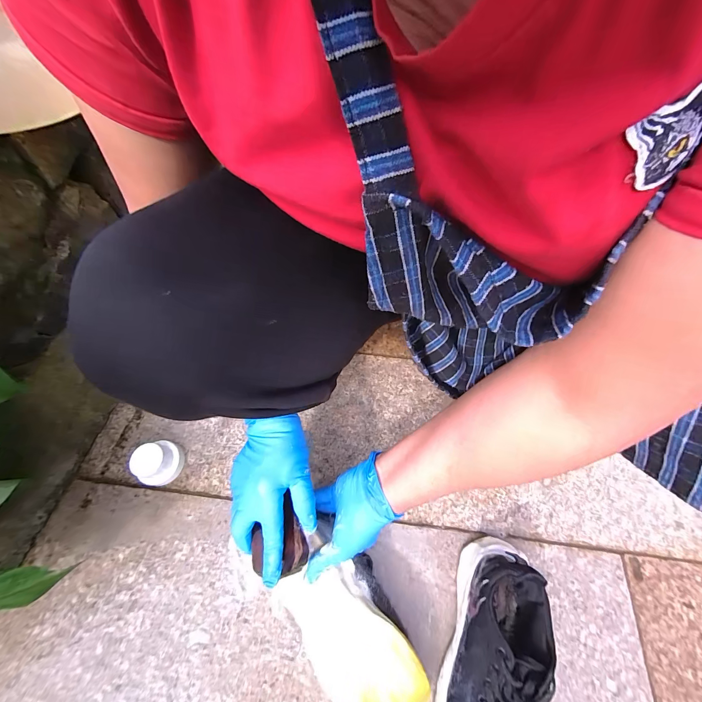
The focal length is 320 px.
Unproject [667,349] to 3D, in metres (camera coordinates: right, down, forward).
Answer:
(0.139, 0.000, 0.138)

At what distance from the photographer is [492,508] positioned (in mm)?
445

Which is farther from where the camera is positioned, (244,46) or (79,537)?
(79,537)

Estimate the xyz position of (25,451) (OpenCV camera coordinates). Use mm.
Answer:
(-443, 138, 428)

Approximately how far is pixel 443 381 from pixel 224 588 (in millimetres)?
388

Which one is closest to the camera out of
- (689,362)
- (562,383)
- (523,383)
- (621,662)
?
(689,362)

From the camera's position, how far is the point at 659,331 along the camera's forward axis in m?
0.136

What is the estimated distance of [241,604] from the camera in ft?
1.303

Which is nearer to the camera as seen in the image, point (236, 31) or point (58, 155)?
point (236, 31)

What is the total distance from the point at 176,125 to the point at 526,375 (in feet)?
0.888

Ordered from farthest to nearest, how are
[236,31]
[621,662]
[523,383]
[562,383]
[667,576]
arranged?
1. [667,576]
2. [621,662]
3. [523,383]
4. [562,383]
5. [236,31]

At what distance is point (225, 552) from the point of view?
422mm

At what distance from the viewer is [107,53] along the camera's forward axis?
0.154m

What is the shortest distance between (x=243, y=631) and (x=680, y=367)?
500 millimetres

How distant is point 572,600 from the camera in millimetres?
398

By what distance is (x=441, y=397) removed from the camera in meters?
0.517

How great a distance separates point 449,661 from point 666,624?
0.907ft

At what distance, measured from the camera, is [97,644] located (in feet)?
1.245

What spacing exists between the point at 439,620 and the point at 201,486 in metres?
0.360

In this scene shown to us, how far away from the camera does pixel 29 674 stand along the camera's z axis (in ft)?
1.203

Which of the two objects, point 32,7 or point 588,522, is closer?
point 32,7

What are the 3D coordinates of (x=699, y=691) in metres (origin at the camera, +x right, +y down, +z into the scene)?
(0.398, 0.390, 0.360)

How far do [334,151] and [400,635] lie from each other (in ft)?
1.429
